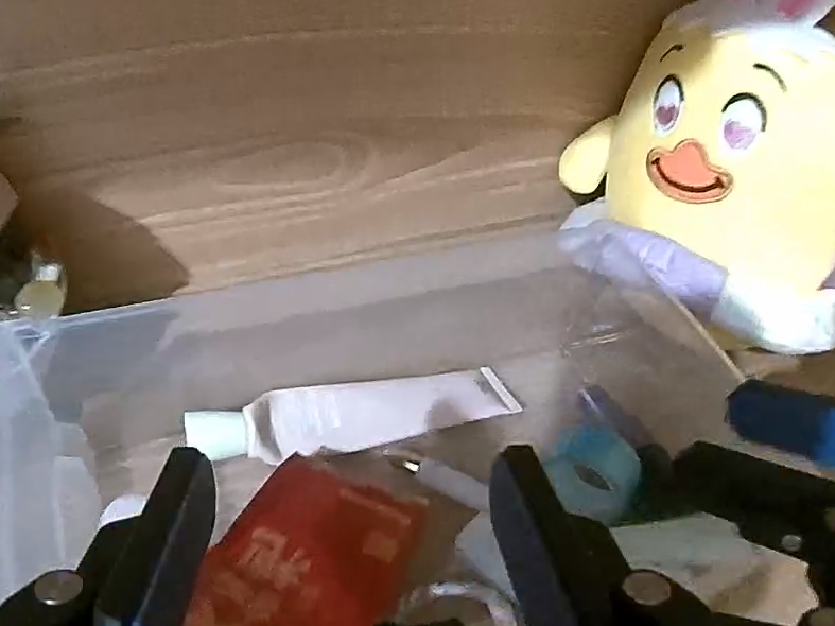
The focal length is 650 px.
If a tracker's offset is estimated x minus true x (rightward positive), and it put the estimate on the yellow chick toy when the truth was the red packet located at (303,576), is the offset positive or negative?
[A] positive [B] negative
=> A
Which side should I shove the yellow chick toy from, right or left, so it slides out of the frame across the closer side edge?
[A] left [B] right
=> A
